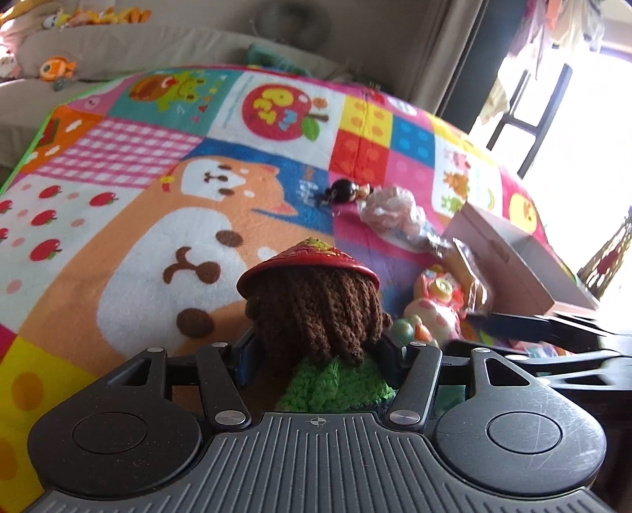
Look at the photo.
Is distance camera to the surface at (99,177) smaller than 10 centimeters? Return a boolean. False
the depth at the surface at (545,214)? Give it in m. 2.058 meters.
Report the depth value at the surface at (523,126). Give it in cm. 219.9 centimeters.
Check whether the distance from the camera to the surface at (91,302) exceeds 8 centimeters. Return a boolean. True
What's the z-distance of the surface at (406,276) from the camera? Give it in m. 0.285 meters.
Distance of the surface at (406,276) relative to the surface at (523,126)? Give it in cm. 307.9 centimeters.
